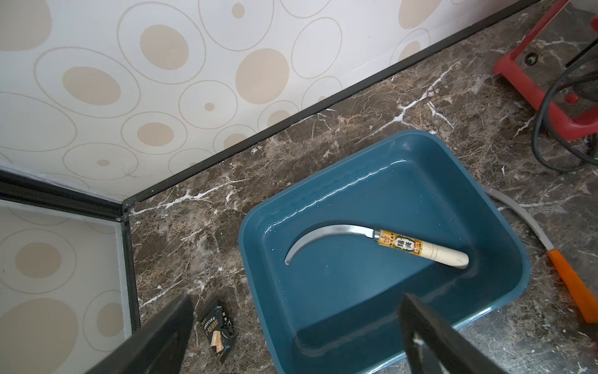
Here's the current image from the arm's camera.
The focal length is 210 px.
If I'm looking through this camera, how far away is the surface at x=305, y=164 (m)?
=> About 0.427 metres.
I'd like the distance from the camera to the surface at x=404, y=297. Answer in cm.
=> About 9.3 centimetres.
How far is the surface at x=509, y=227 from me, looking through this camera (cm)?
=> About 27.2 centimetres.
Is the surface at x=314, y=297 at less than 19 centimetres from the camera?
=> No.
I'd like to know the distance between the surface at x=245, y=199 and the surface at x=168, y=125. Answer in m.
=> About 0.190 metres.
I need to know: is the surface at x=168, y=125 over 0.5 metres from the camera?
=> No.
